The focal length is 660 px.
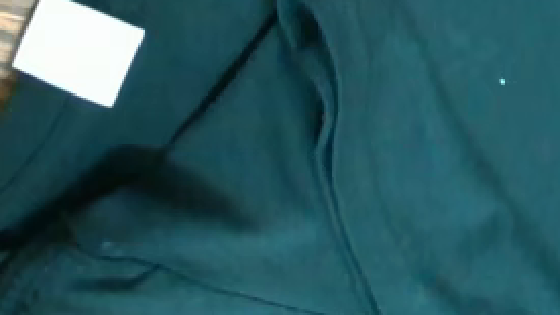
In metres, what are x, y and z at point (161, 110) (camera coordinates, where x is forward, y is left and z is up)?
(0.223, 0.041, 0.016)

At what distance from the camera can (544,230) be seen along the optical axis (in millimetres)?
274

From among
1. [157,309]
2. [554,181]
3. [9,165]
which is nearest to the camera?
[9,165]

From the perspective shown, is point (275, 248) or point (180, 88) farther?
point (275, 248)

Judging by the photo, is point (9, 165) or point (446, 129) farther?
point (446, 129)

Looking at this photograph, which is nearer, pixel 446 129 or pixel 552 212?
pixel 446 129

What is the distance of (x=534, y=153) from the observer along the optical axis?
26.2 cm

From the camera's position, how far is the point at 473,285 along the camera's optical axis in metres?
0.27

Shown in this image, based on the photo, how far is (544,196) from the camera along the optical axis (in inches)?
10.59

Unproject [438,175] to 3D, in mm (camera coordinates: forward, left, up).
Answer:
(254, -57, -6)

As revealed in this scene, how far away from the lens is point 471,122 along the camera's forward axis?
0.25 metres

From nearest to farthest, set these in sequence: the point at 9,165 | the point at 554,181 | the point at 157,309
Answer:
the point at 9,165, the point at 157,309, the point at 554,181

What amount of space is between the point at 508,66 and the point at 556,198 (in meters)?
0.06

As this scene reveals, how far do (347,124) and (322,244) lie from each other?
47mm

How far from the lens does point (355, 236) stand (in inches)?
9.93

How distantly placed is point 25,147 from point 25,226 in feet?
0.10

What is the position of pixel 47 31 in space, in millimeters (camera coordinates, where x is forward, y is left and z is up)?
(203, 75, 41)

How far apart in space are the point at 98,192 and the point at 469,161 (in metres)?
0.14

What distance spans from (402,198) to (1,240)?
0.14m

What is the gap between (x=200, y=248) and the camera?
0.772 feet

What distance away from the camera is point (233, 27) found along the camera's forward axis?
22.0 cm

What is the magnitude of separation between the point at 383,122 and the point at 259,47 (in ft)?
0.17

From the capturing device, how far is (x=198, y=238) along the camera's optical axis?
9.18 inches
